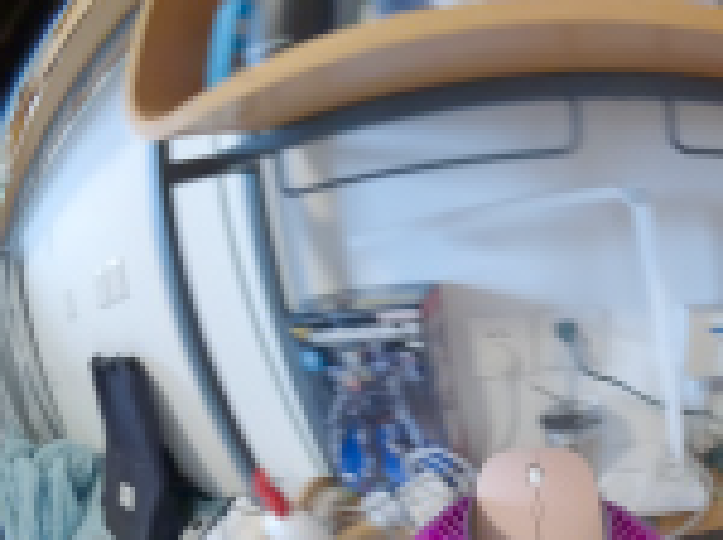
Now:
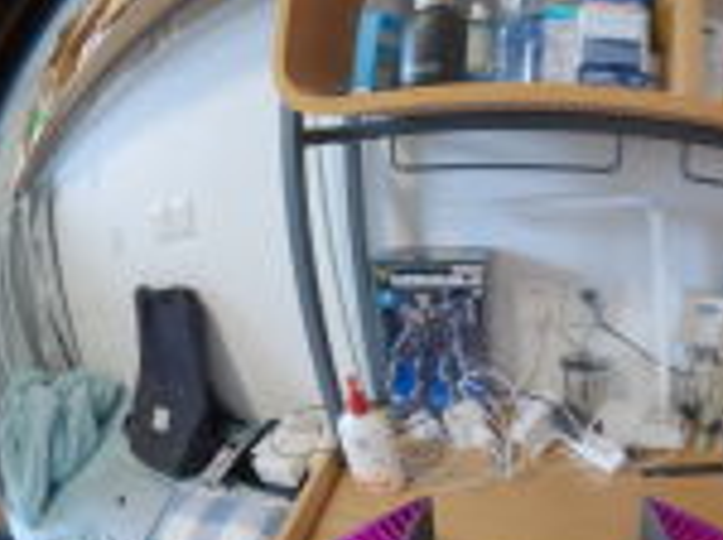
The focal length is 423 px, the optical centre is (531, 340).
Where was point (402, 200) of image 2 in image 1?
[321, 234]
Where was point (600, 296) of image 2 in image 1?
[580, 329]
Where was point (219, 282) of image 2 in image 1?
[160, 349]
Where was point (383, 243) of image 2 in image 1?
[304, 292]
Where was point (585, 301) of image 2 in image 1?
[563, 338]
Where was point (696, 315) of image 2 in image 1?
[710, 339]
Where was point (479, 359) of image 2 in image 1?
[433, 425]
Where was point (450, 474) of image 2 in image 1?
out of view
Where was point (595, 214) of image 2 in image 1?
[561, 221]
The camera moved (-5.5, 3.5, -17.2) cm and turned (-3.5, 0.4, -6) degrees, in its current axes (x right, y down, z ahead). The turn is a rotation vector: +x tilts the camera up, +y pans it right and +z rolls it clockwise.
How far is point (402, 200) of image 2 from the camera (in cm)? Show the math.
Match in image 1: (321, 234)
Lens distortion: too large to triangulate
Depth by eye ≈ 67.9 cm
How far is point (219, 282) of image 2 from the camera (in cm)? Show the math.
Match in image 1: (160, 349)
Lens distortion: too large to triangulate
Depth by eye ≈ 77.2 cm
